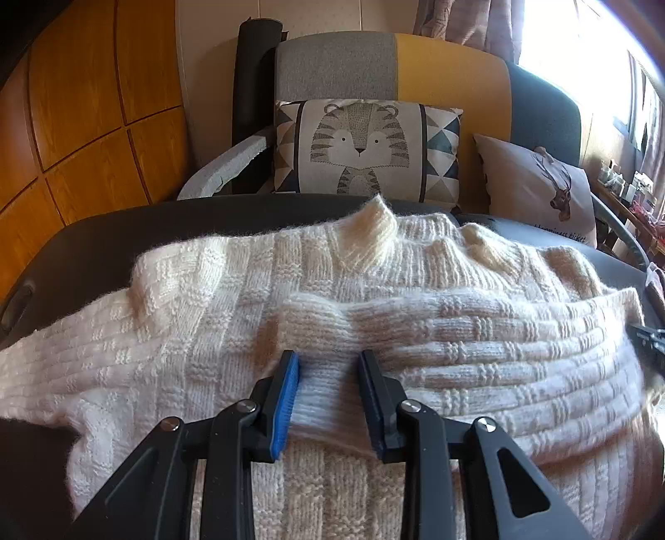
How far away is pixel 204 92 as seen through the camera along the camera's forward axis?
0.784 meters

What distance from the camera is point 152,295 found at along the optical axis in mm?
140

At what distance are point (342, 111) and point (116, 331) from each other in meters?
0.665

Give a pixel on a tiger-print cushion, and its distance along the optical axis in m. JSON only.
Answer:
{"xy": [366, 150], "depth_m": 0.562}

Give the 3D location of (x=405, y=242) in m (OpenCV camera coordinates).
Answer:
(0.057, -0.035, 0.181)

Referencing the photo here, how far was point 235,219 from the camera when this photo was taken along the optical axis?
25.7cm

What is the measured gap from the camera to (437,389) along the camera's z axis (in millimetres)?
108

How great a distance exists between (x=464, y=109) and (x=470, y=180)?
0.224 m

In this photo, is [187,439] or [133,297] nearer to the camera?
[187,439]

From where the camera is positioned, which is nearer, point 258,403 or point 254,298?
point 258,403

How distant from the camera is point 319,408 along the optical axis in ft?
0.349

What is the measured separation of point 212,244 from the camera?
167 millimetres

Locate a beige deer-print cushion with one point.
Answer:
(540, 187)

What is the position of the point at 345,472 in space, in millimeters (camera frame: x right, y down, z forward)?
(7, 78, 88)

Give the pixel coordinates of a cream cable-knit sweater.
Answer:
(233,299)

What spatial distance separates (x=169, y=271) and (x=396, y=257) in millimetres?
155

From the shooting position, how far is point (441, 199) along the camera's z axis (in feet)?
1.940

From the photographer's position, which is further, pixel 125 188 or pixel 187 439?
pixel 125 188

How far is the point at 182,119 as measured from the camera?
2.806 ft

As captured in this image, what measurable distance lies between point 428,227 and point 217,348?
0.590 ft
